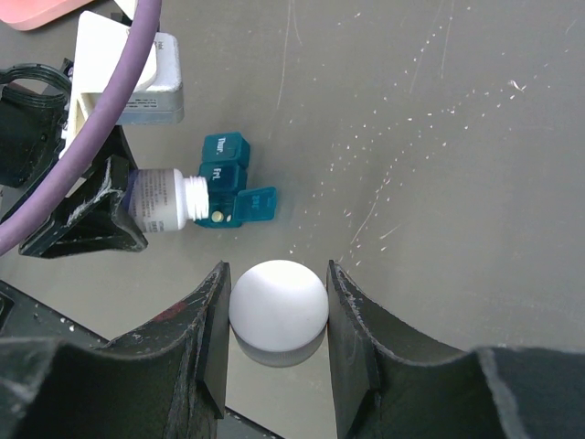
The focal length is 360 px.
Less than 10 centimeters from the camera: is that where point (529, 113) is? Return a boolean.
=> false
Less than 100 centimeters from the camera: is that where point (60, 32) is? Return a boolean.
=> true
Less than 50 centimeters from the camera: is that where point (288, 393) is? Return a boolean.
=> true
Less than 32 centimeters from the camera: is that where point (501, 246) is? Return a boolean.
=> true
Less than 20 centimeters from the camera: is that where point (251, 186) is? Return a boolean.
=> false
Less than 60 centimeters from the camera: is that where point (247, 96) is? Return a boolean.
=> true
